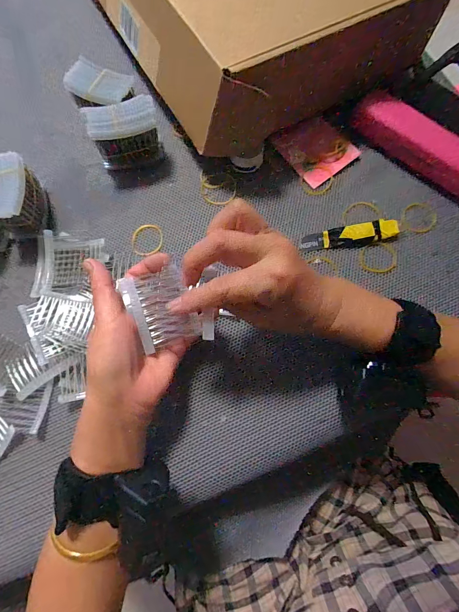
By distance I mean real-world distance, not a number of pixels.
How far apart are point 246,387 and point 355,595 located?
17.6 centimetres

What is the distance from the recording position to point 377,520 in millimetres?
380

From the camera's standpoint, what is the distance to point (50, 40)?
0.407 meters

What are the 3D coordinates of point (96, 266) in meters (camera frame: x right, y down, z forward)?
(-0.100, -0.030, 0.238)

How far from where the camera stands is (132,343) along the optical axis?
0.767 feet

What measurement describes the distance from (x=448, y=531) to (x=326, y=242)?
0.348 meters

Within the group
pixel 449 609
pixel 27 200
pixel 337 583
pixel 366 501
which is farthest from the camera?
pixel 366 501

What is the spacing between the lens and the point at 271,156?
1.146ft

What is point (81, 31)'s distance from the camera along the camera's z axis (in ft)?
1.338

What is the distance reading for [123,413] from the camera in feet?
0.742

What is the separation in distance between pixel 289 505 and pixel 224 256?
11.78 inches

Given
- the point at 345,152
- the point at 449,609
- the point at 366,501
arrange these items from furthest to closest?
the point at 366,501 → the point at 345,152 → the point at 449,609

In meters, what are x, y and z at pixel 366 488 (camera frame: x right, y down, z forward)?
(0.174, 0.232, 0.401)

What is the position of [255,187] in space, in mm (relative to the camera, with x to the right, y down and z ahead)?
(29, -129, 345)

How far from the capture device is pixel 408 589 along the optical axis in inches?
8.38

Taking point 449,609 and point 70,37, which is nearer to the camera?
point 449,609

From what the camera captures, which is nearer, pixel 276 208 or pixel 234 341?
pixel 234 341

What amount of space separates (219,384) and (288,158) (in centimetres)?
25.6

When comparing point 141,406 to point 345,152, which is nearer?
point 141,406

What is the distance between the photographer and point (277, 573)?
0.346m

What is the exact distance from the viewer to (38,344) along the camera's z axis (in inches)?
11.73

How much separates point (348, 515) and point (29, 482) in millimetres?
353

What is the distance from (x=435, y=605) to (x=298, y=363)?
180 mm
